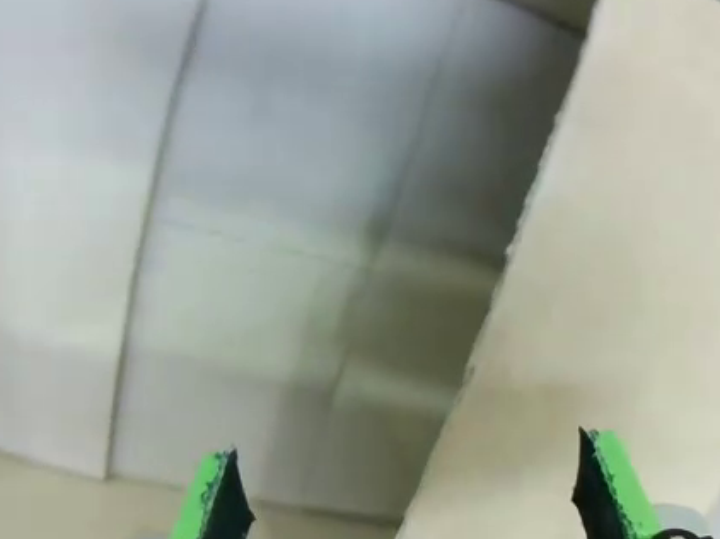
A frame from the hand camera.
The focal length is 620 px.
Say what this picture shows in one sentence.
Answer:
A close, blurry view of pale panels that look like the inside of an open box, with two green and black gripper fingertips at the bottom edge.
In this picture, how far from the camera is the box floor at x=268, y=234?
Answer:
About 249 mm.
Checking: how far is the spot at pixel x=538, y=208 from my camera right now?
Answer:
About 143 mm.
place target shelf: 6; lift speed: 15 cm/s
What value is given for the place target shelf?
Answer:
Shelf 6
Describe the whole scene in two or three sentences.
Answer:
The camera looks closely at pale, flat panels with seams, which look like the inside of a cardboard box, with a beige flap along the right side. Two gripper fingertips with bright green and black parts show at the bottom. Nothing is held between them, and the image is rather blurry.
Tell me the distance between the camera and the spot at pixel x=60, y=50.
Answer:
About 217 mm.
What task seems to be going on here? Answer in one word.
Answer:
Unclear
Estimate, in the real 3D scene, the distance from the box floor at x=268, y=234 to the spot at pixel x=207, y=33.
Answer:
About 84 mm.
